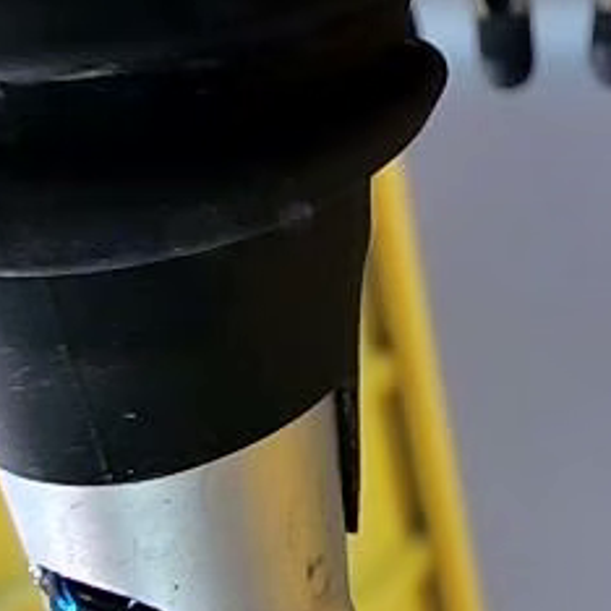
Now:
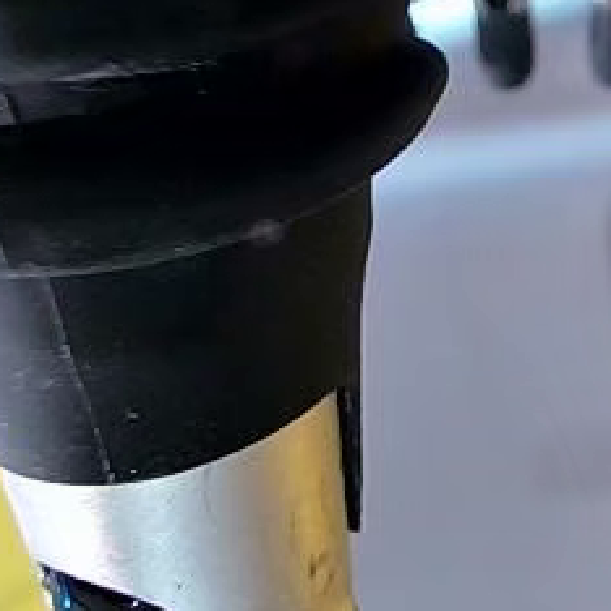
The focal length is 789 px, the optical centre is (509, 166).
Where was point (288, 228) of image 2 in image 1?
on the gripper
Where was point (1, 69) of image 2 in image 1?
on the gripper
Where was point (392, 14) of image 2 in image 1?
on the gripper
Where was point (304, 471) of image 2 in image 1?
on the gripper
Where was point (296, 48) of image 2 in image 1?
on the gripper
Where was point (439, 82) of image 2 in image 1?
on the gripper
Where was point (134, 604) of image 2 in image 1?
on the gripper
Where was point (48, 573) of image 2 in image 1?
on the gripper
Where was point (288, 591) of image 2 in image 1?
on the gripper
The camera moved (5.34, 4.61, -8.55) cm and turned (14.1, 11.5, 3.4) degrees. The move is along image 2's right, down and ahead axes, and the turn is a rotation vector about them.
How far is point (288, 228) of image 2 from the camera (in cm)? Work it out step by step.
In image 1: it moves with the camera, so can't triangulate
Depth ≈ 6.8 cm
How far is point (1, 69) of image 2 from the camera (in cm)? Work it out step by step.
In image 1: it moves with the camera, so can't triangulate
Depth ≈ 5.1 cm
